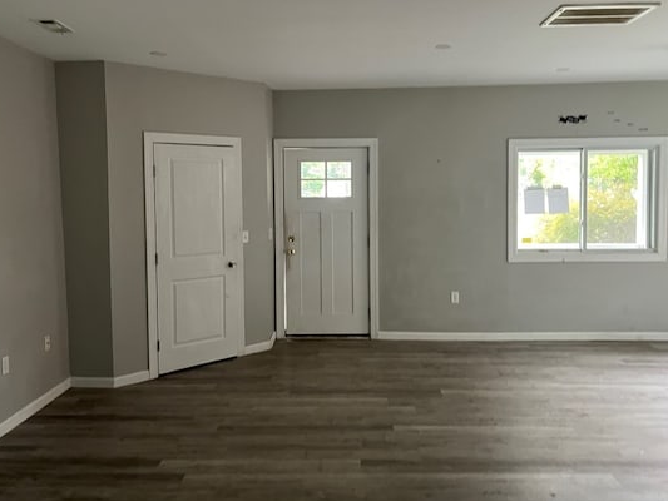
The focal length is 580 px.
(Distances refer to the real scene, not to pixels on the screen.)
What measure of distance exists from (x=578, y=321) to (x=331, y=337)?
245 centimetres

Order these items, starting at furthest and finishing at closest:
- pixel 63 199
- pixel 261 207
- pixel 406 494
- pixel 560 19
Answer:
pixel 261 207 > pixel 63 199 > pixel 560 19 > pixel 406 494

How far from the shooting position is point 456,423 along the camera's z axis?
370cm

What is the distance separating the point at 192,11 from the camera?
10.4 ft

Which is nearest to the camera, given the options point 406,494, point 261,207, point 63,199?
point 406,494

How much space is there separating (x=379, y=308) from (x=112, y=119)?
305cm

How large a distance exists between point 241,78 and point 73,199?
1739 millimetres

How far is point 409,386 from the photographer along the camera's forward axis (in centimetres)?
442

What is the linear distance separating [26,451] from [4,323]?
81 centimetres

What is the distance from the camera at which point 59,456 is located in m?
3.29

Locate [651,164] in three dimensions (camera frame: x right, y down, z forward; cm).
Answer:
(308, -84, 564)

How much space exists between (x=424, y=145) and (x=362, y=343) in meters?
2.04

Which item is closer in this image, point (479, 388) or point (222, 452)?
point (222, 452)

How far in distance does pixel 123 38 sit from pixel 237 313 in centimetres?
252

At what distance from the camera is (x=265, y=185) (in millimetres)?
5360

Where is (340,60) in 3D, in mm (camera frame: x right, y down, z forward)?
(47, -1456, 4400)

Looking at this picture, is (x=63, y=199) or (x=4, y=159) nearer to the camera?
(x=4, y=159)

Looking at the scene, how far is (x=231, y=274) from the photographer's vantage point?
5124 millimetres

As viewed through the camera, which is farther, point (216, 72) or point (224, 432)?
point (216, 72)

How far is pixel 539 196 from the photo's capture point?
18.7ft

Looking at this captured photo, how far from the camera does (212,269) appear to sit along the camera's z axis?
4985 millimetres

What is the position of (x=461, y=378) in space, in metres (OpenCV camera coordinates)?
(1.01, 1.01, 4.59)

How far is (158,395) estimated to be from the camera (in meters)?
4.29
